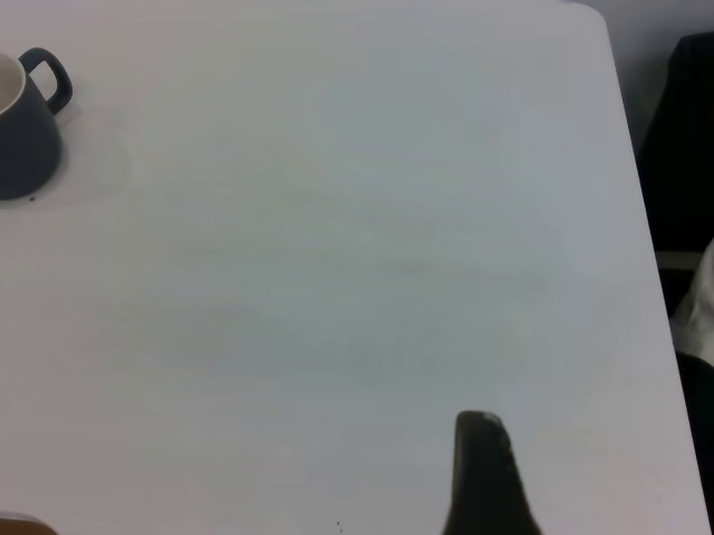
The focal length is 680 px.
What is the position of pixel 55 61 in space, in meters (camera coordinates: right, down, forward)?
(-0.236, -0.169, 0.547)

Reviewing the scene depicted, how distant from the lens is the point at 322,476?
0.455 metres

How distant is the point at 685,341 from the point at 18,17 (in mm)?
756

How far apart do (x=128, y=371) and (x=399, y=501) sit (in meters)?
0.208

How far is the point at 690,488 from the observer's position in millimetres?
467

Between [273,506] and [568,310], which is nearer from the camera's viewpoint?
[273,506]

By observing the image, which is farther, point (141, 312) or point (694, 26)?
point (694, 26)

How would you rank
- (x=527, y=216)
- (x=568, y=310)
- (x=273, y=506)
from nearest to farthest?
(x=273, y=506) < (x=568, y=310) < (x=527, y=216)

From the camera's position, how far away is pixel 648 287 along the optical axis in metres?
0.547

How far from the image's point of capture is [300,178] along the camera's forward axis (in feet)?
1.893

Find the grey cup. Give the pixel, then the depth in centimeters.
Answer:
(22, 134), 50.1 centimeters

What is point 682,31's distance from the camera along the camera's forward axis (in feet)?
2.639

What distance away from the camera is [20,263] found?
519 mm

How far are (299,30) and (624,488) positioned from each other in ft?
1.622

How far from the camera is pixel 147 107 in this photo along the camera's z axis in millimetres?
604

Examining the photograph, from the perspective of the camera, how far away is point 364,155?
59.5 cm

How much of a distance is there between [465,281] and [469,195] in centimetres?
8.5

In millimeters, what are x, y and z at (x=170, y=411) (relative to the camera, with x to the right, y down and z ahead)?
(-124, 96, 470)
